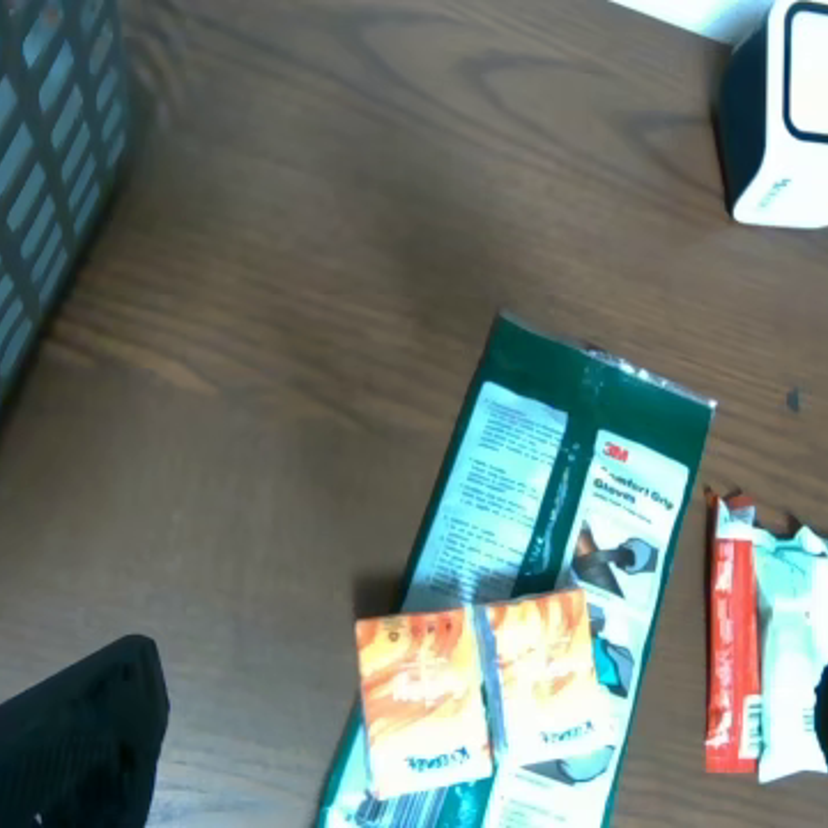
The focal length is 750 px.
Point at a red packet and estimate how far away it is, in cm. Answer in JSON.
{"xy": [734, 716], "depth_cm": 39.6}
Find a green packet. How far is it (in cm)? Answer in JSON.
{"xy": [555, 514], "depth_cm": 40.2}
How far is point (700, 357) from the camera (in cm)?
46.5
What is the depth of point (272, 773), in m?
0.34
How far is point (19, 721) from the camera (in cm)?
6.9
